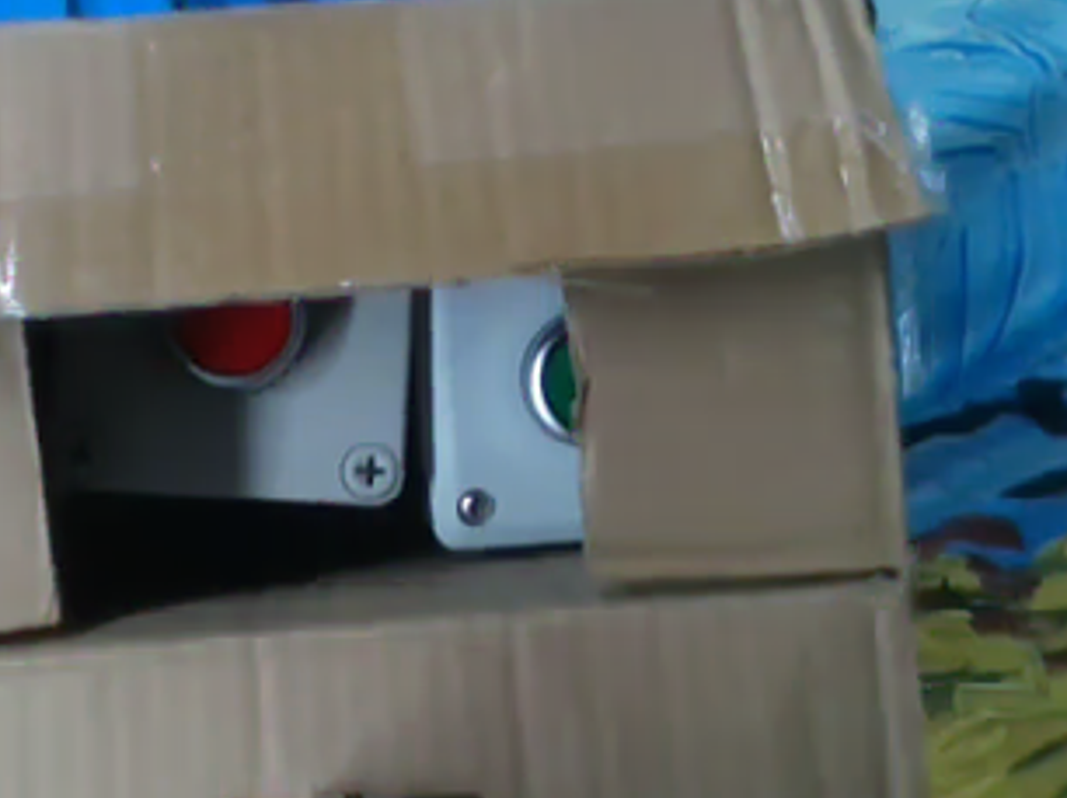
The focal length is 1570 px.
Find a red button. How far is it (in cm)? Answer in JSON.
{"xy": [238, 343], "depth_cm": 32.1}
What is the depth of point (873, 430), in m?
0.275
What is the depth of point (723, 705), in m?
0.266
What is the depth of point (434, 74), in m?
0.268
